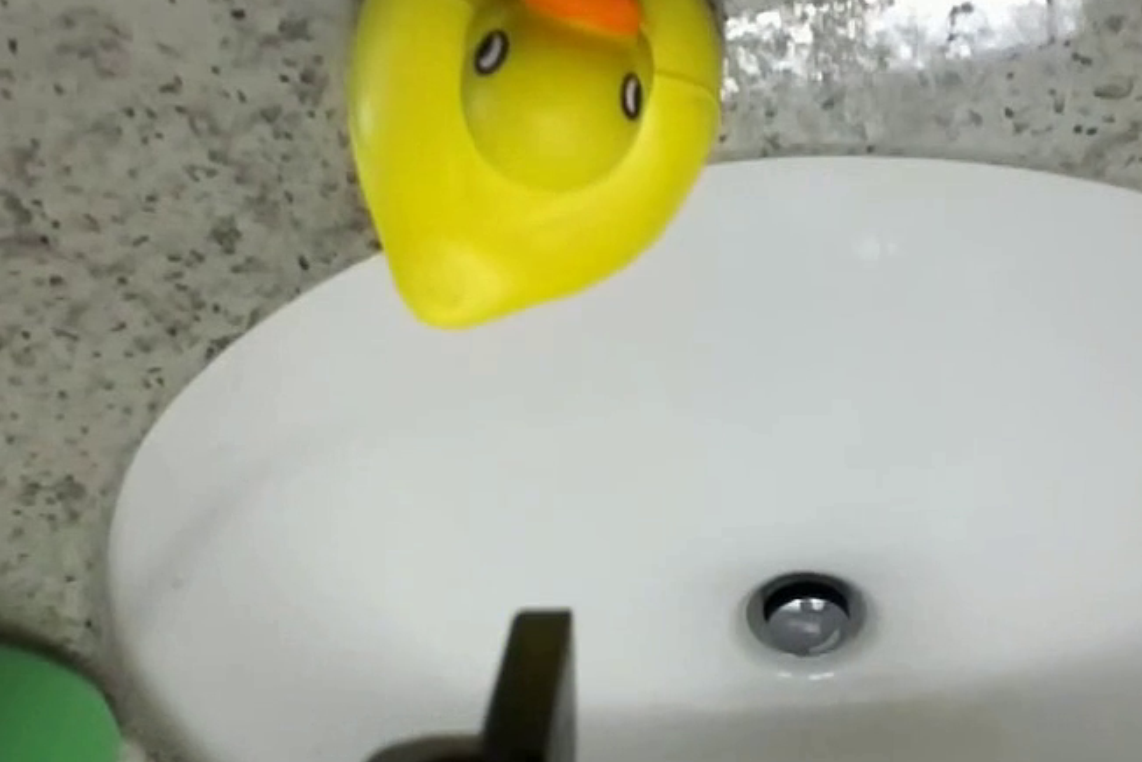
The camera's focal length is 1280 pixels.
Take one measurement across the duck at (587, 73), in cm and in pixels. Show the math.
Actual size ≈ 7.4 cm
Edges: (353, 152), (719, 30)
Size in pixels = √((719 − 353)² + (152 − 30)²) = 386 px
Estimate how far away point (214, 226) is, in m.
0.30
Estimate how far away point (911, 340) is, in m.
0.33
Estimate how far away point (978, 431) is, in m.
0.35
